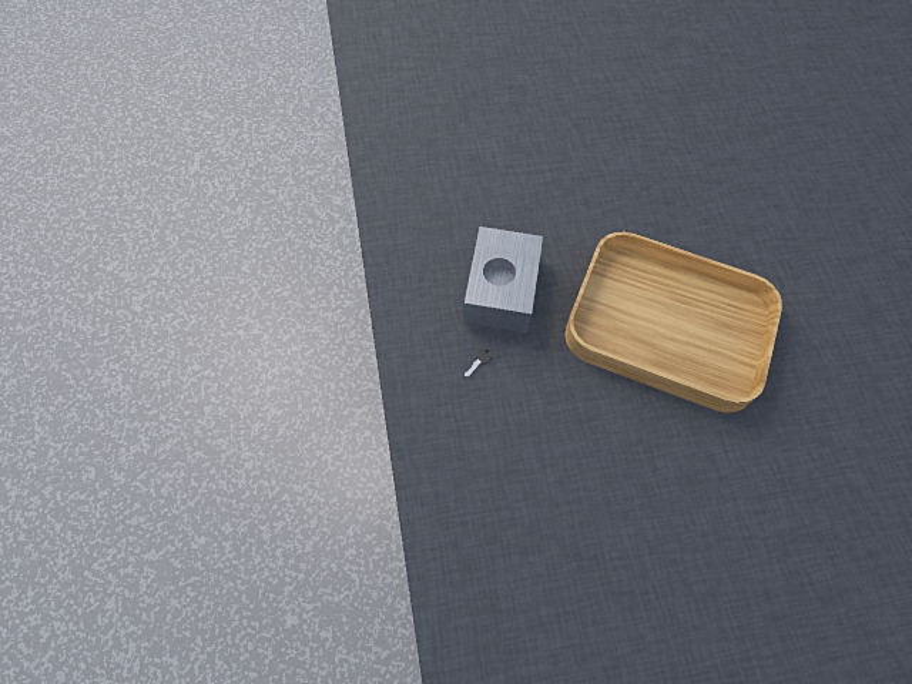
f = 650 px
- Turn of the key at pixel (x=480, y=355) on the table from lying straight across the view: 51°
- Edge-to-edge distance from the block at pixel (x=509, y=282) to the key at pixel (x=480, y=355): 2.9 cm
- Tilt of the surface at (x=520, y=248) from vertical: 90°
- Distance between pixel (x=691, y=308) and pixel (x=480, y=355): 26.6 cm
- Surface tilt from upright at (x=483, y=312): 2°
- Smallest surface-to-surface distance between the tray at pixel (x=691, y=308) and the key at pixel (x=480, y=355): 8.9 cm
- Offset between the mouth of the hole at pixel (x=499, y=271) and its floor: 1.9 cm
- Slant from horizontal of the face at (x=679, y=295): 0°
